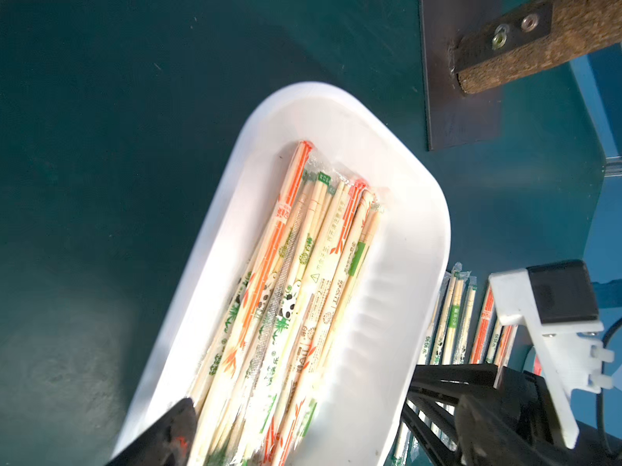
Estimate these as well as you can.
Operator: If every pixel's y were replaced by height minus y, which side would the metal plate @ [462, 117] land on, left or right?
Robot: right
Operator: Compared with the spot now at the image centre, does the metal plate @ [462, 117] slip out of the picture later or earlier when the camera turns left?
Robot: earlier
